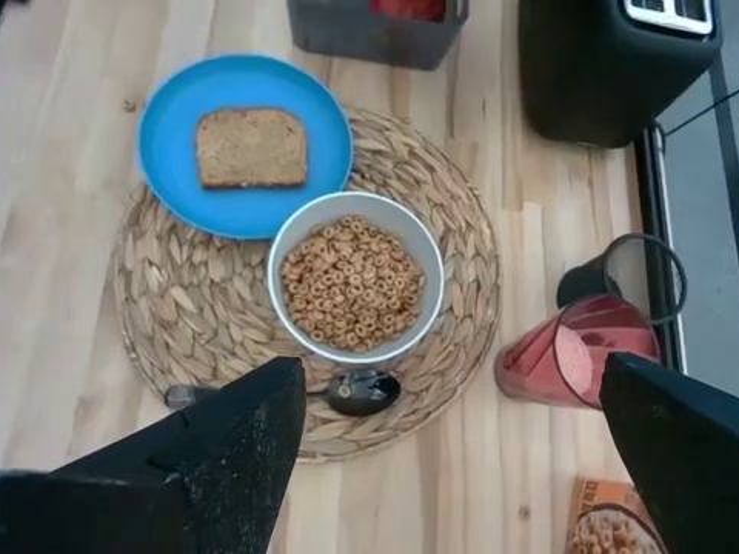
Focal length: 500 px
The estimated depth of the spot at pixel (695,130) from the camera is 1690 mm.
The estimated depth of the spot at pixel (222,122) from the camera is 510 mm.
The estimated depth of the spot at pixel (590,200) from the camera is 585 mm.
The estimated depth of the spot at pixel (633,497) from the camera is 402 mm.
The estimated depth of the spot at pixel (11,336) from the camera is 457 mm.
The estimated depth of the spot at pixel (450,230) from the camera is 536 mm.
